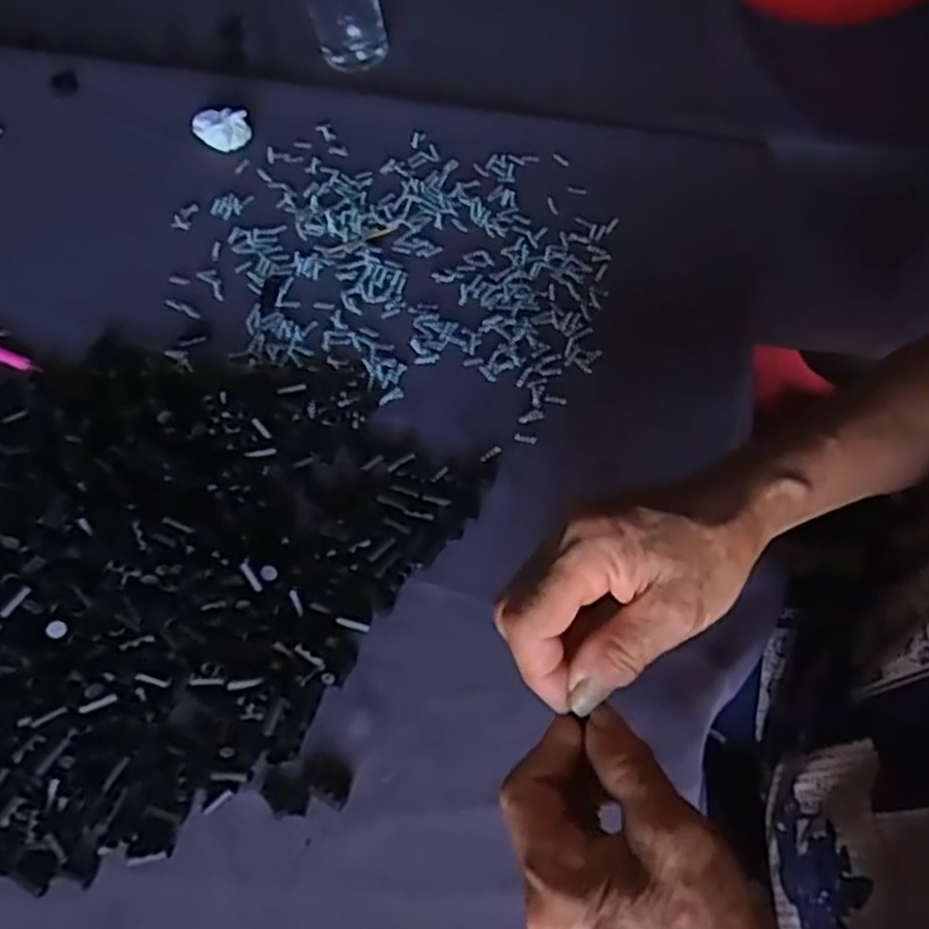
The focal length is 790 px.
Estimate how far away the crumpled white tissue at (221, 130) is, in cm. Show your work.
Endpoints: (191, 130), (252, 130)
Physical span ≈ 4.7 cm
Span in the image = 252 - 191 = 61 px
Distance = focal length × physical span / span in the image = 790 × 4.7 / 61 = 60.9 cm
